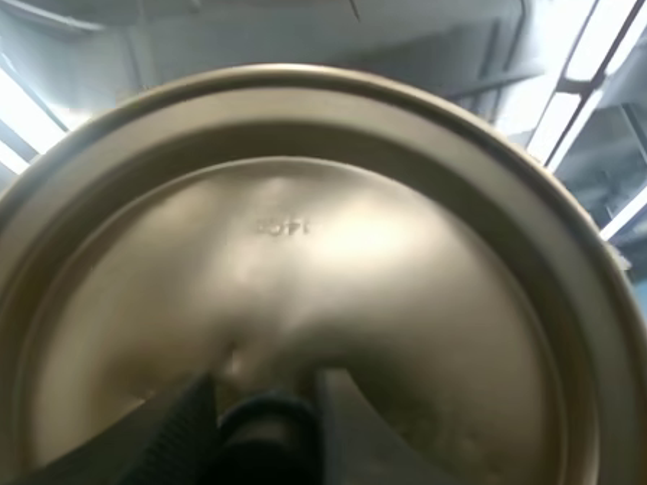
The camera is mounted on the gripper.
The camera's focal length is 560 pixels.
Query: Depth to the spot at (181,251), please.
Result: 14.4 cm
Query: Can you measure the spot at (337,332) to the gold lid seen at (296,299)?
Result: 1.3 cm
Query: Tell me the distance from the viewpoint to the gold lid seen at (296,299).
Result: 14.0 cm
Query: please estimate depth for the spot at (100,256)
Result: 14.6 cm
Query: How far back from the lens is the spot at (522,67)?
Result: 206.2 cm
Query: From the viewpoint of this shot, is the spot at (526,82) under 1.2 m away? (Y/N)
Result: N
